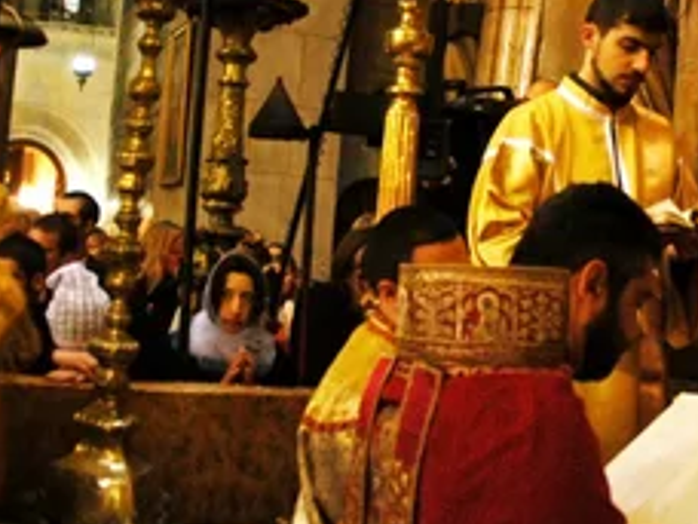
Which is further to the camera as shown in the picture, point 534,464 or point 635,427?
point 635,427

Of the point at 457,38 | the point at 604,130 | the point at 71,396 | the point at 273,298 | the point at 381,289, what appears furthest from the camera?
the point at 457,38

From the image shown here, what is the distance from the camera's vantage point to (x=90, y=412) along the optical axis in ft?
13.5

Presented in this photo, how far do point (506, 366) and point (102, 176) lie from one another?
73.9 ft

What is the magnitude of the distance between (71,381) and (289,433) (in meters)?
0.61

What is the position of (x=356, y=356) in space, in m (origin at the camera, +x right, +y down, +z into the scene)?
(0.02, 0.19, 3.13)

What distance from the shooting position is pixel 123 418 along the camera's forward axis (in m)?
4.10

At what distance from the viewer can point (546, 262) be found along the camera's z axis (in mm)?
2712

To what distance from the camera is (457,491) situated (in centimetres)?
247

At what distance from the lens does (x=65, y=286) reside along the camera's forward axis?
7.01 m

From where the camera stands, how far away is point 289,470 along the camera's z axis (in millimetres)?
4539

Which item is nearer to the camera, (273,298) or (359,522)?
(359,522)

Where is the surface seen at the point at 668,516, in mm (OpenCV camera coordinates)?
(656, 525, 3195)

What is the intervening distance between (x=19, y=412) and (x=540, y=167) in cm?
197

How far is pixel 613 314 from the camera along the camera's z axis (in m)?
2.67

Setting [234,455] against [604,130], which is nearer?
[234,455]

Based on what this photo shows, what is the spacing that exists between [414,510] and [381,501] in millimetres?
92

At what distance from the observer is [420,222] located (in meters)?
3.45

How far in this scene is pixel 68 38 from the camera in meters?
24.9

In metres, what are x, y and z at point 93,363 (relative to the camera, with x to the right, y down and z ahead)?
(-0.70, 0.28, 4.52)

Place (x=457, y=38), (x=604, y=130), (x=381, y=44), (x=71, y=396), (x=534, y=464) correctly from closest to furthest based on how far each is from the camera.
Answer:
(x=534, y=464) < (x=71, y=396) < (x=604, y=130) < (x=457, y=38) < (x=381, y=44)

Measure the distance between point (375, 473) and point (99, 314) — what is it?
4505 millimetres

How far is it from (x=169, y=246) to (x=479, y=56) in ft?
11.2
